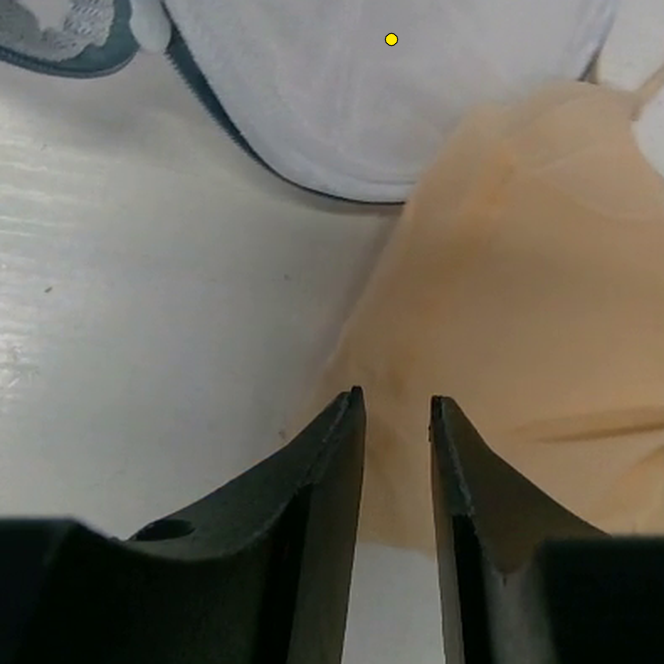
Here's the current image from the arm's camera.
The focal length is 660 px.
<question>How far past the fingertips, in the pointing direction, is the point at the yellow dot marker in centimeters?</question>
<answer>Along where the gripper points, the separation between its tips and the point at the yellow dot marker is 11.0 cm.</answer>
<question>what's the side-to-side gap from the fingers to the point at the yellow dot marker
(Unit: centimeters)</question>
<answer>The off-center distance of the point at the yellow dot marker from the gripper centerline is 0.5 cm to the left.</answer>
